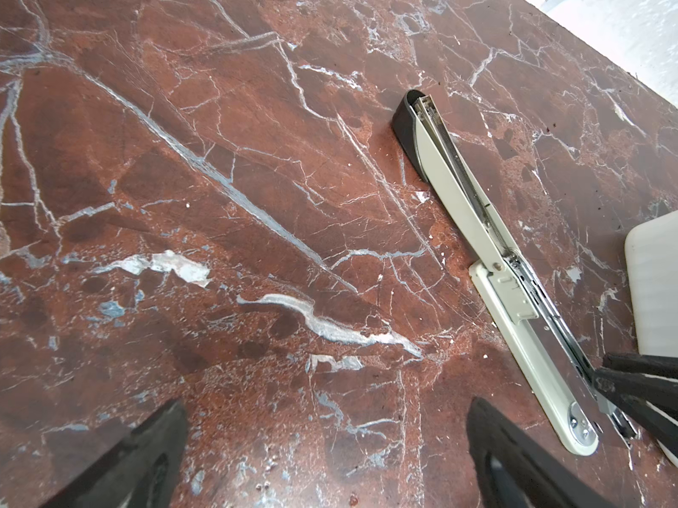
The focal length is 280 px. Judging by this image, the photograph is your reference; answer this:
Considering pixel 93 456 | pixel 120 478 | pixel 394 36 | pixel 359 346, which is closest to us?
pixel 120 478

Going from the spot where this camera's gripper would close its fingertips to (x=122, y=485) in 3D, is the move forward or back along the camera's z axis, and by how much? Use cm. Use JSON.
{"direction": "back", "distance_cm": 2.9}

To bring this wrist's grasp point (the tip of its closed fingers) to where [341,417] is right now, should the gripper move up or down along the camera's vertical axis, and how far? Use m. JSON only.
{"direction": "down", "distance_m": 0.039}

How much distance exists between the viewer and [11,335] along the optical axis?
124 mm

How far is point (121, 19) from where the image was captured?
183 mm

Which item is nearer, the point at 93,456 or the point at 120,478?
the point at 120,478

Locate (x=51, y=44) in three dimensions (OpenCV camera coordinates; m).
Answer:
(-0.173, -0.118, 0.163)

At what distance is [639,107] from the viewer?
0.45 m

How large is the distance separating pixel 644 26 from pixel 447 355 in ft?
1.94

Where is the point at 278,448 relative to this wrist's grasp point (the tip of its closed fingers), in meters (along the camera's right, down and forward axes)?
(-0.027, 0.048, 0.058)

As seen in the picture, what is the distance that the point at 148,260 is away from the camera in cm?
15.2

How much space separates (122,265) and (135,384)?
0.06m

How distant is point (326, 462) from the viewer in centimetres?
16.0

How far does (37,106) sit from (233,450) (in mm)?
206

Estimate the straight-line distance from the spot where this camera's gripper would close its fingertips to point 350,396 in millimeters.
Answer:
86

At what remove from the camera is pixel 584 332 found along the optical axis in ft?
0.88

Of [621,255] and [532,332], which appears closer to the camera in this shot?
[532,332]

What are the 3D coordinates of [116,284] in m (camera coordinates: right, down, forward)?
(-0.117, 0.015, 0.144)

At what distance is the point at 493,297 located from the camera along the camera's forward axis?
0.23 metres

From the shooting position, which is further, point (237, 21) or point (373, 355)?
point (237, 21)

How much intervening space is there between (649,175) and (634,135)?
0.190 ft

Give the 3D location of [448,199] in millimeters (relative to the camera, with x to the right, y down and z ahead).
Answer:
(87, -41, 233)

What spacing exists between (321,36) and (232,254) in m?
0.20

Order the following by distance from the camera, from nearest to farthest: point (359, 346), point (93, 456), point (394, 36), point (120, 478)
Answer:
point (120, 478), point (93, 456), point (359, 346), point (394, 36)

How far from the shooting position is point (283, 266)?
18.0cm

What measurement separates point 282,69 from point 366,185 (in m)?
0.11

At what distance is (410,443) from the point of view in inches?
7.11
